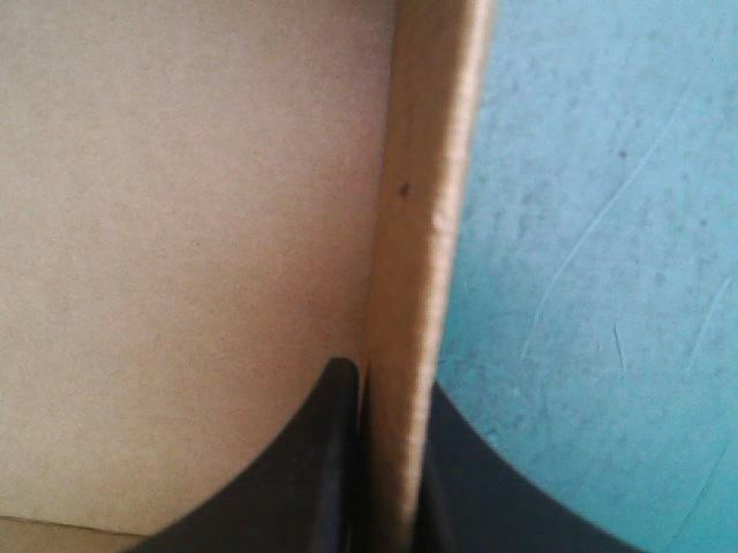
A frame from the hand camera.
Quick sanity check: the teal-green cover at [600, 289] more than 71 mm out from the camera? yes
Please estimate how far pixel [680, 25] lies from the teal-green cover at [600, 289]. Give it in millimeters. That's roughly 77 mm.
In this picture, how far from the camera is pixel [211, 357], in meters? I'd estimate 0.164 m.
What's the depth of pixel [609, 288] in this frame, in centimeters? Around 17.1 cm.
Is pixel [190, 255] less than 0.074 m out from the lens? no
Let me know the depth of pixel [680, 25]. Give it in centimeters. That's 15.9 cm.
